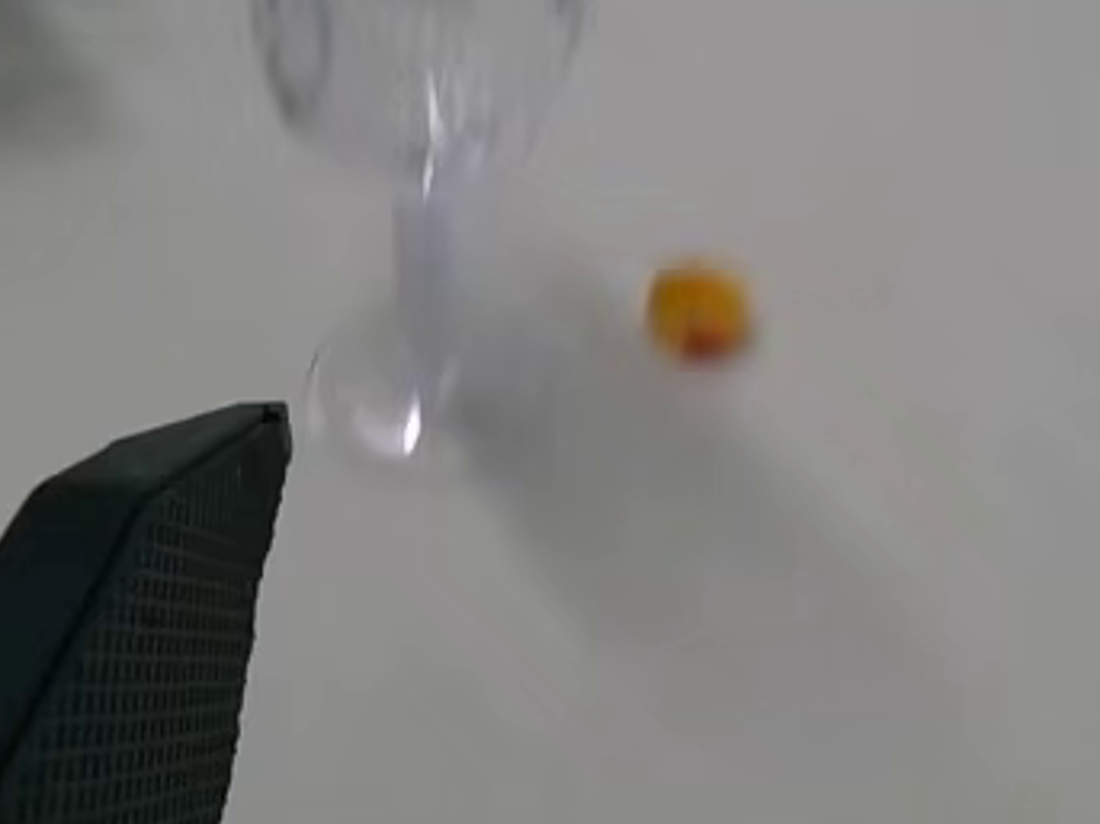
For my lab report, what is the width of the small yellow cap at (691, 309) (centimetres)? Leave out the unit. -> 3.1
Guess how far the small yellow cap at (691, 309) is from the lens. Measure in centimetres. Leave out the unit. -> 37.4
